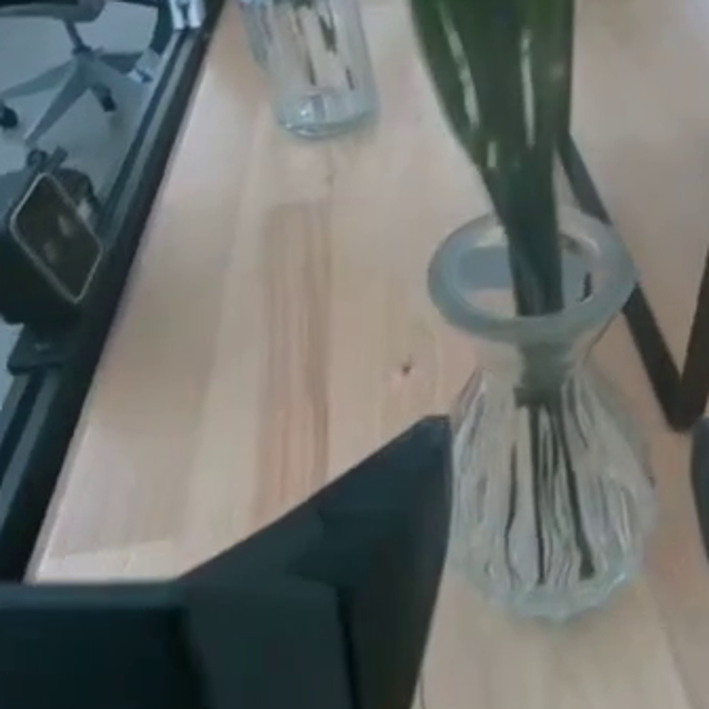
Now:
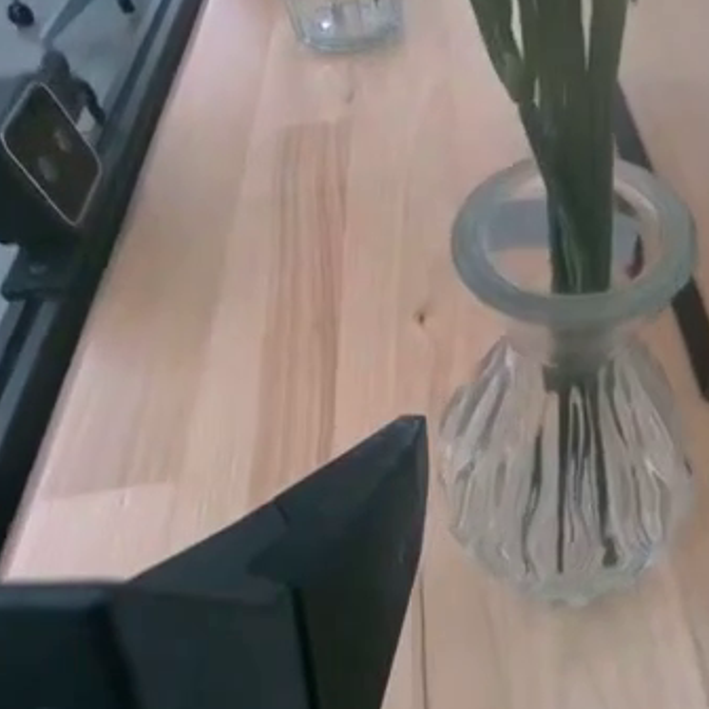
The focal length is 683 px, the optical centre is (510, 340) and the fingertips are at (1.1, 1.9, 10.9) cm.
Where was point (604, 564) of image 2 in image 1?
[581, 576]
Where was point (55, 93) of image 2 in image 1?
[61, 183]
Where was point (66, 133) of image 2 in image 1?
[69, 220]
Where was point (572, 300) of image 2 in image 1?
[533, 320]
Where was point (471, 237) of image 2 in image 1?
[445, 273]
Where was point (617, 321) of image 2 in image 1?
[574, 334]
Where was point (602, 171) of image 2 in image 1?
[548, 214]
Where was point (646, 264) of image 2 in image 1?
[594, 288]
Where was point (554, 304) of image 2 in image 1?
[518, 324]
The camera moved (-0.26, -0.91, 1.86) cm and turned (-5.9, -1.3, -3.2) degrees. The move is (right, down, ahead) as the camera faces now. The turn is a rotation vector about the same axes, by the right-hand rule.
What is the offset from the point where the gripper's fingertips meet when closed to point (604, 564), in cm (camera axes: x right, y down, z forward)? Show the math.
Match in image 1: (581, 576)
Lens distortion: small
With the camera's turn undone = (581, 576) rotated by (5.9, 1.3, 3.2) degrees = (583, 504)
Disparity in y = 504 - 564 = -60 px
Pixels from centre = 504 - 340 = 164 px
Depth = (focal length * move down - pixels from centre * move ahead) / disparity = (683 * (-0.91) - 164 * 1.86) / (-60) = (-621.53 - 305.04) / (-60) = -926.57 / (-60) = 15.4 cm
Right of the camera = (x - centre x) * depth / focal length = (604 - 510) * 15.4 / 683 = 2.1 cm
Down from the camera = (y - centre y) * depth / focal length = (564 - 340) * 15.4 / 683 = 5.1 cm
Offset = (right, down, depth) - fingertips = (2.1, 5.1, 15.4) - (1.1, 1.9, 10.9) = (1.0, 3.2, 4.5) cm
Between the fingers? no
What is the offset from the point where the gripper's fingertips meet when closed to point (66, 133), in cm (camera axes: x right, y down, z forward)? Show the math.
Match in image 1: (69, 220)
Lens distortion: small
With the camera's turn undone = (69, 220) rotated by (5.9, 1.3, 3.2) degrees = (89, 124)
Disparity in x = 89 - 66 = 23 px
Pixels from centre = 89 - 510 = -421 px
Depth = (focal length * move right - pixels from centre * move ahead) / disparity = (683 * (-0.26) - (-421) * 1.86) / 23 = (-177.58 - (-783.06)) / 23 = 605.48 / 23 = 26.3 cm
Right of the camera: about -17.3 cm
Down from the camera: about -8.1 cm
Offset = (right, down, depth) - fingertips = (-17.3, -8.1, 26.3) - (1.1, 1.9, 10.9) = (-18.4, -10.0, 15.4) cm
Between the fingers? no
